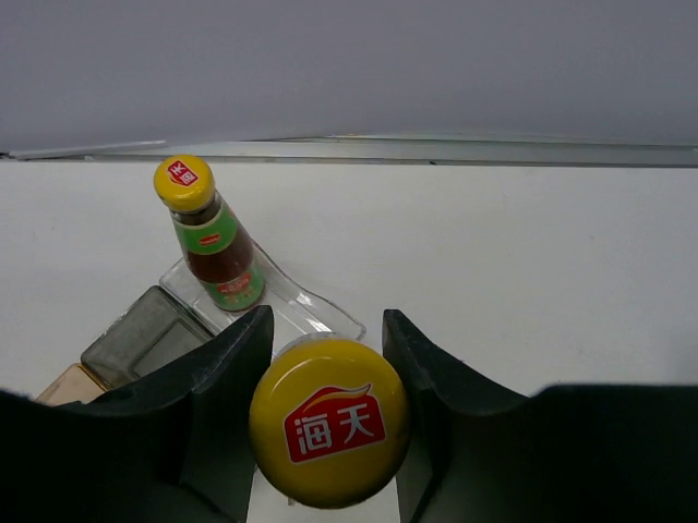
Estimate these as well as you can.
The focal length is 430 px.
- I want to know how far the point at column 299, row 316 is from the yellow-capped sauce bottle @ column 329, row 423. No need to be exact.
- Best guess: 33 centimeters.
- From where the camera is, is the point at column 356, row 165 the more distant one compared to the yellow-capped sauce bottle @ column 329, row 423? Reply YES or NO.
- YES
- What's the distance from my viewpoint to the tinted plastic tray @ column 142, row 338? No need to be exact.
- I'd say 38 centimeters.
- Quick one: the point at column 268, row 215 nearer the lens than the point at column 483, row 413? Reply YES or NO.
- NO
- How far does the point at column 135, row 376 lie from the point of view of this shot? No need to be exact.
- 38 centimeters, roughly.
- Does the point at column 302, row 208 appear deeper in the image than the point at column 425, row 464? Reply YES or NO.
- YES
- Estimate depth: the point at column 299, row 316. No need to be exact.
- 41 centimeters, roughly.
